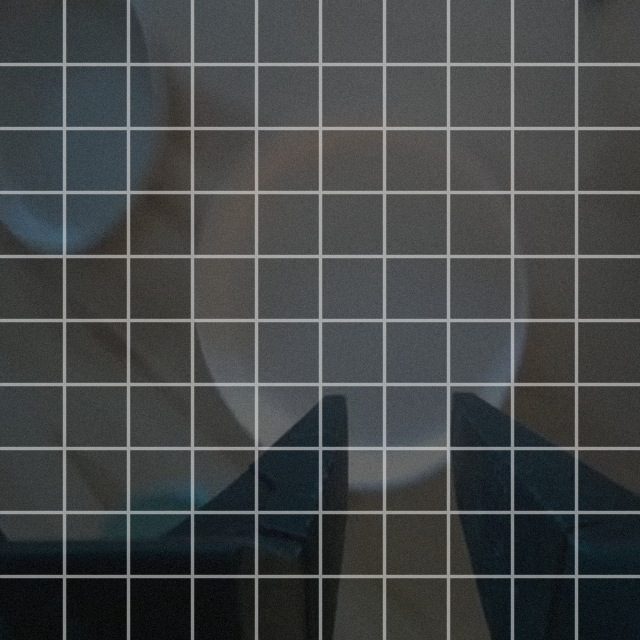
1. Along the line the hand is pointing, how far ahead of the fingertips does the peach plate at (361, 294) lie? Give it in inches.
7.7 in.
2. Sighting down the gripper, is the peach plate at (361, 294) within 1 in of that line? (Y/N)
N.
